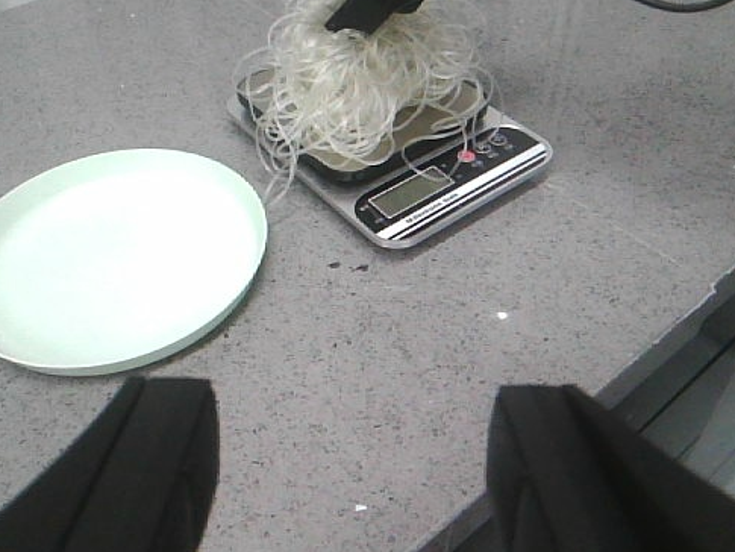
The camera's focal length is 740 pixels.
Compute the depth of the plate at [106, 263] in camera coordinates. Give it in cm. 45.0 cm
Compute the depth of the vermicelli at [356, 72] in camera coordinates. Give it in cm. 45.4 cm
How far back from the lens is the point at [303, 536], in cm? 33.6 cm
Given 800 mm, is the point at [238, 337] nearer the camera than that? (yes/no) Yes
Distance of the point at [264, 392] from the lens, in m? 0.389 m
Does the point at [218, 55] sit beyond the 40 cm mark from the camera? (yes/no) Yes
